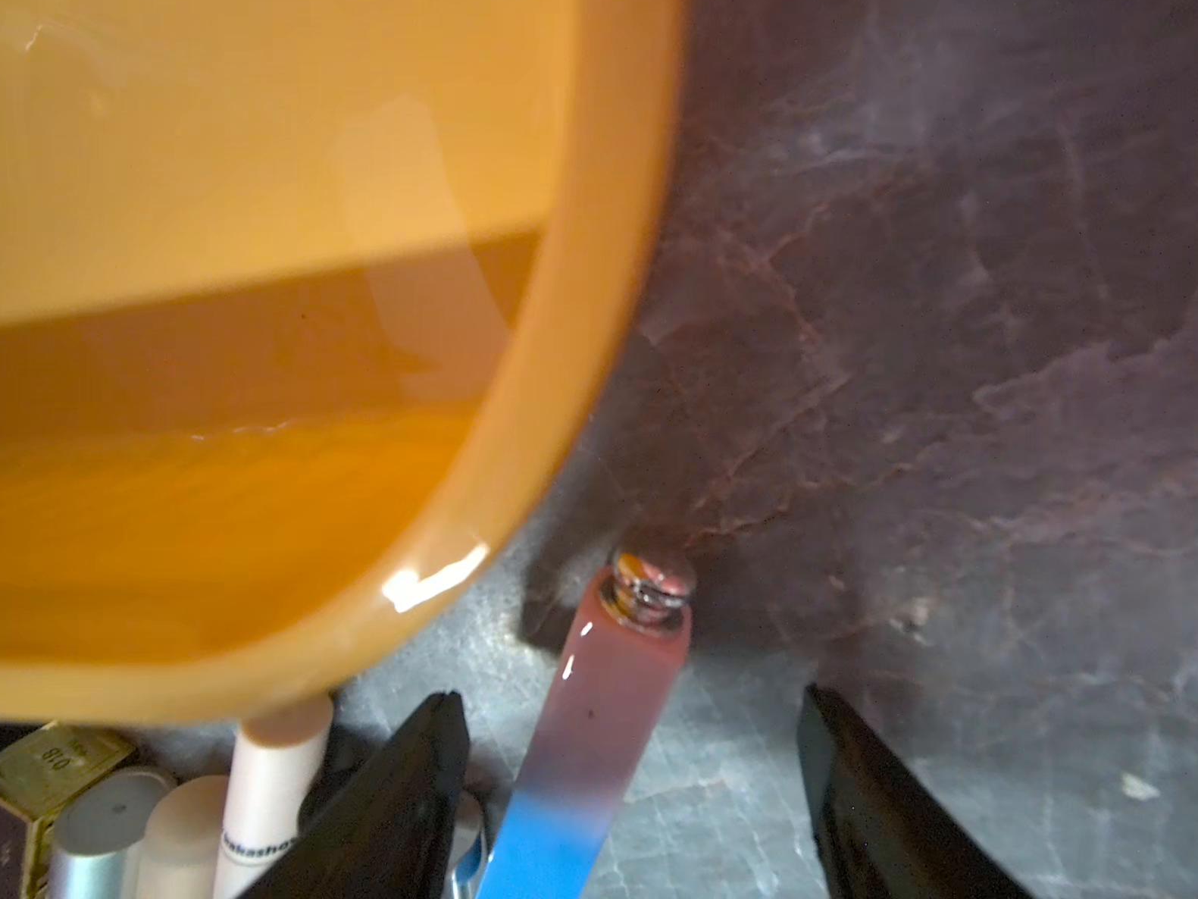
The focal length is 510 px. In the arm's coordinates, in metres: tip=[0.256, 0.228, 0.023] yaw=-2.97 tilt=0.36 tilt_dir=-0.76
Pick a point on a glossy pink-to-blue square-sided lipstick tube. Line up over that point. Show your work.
Glossy pink-to-blue square-sided lipstick tube: at (602, 722)
Going straight down, the gripper lands at: (630, 724)
Gap right in the picture ~ -0.003 m
Gap up in the picture ~ 0.005 m
Picture right, in the arm's axes = (cos(yaw), sin(yaw)) = (cos(-2.97), sin(-2.97)) = (-0.985, -0.171)
Picture up, in the arm's axes = (-sin(yaw), cos(yaw)) = (0.171, -0.985)
Move = gap right * picture right + gap up * picture up = -0.003 * (-0.985, -0.171) + 0.005 * (0.171, -0.985) = (0.004, -0.004) m
New position = tip + move = (0.256, 0.228) + (0.004, -0.004) = (0.260, 0.224) m
Distance to move = sqrt(0.004**2 + (-0.004)**2) = 0.006 m
Lined up to begin with (within 0.02 m)? 0.006 < 0.02, so yes
